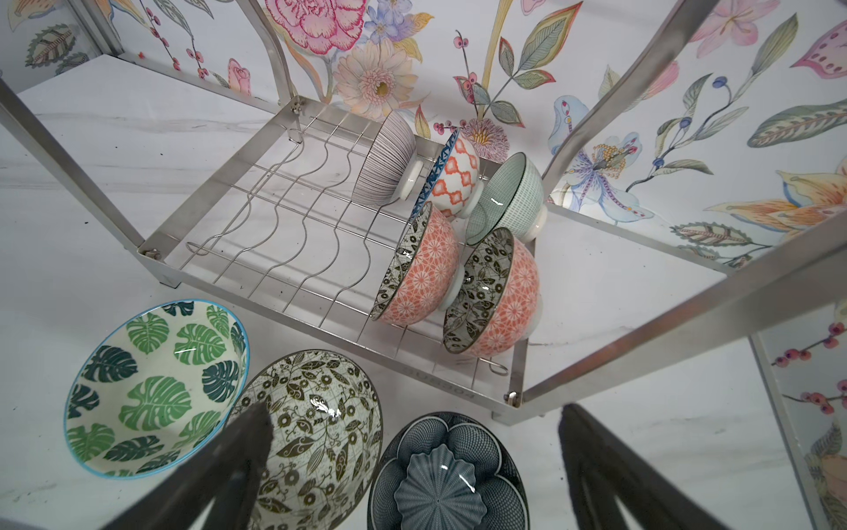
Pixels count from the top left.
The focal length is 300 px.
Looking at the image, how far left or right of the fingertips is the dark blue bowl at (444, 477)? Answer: 3.0 centimetres to the right
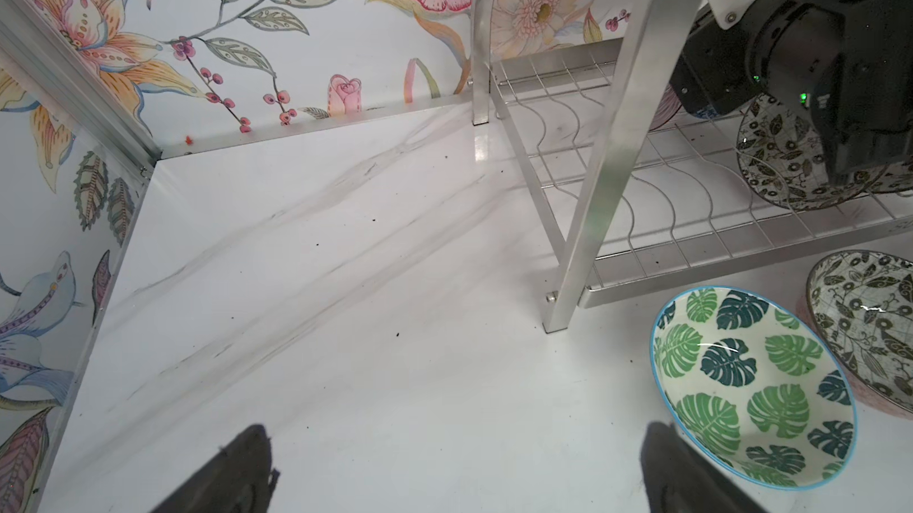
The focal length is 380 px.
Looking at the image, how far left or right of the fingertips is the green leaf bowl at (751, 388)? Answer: 22.7 centimetres to the right
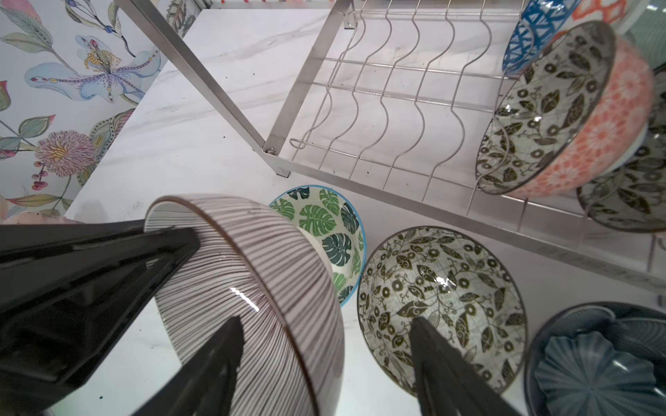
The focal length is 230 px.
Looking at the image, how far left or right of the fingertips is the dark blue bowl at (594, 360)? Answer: 20.0 centimetres to the right
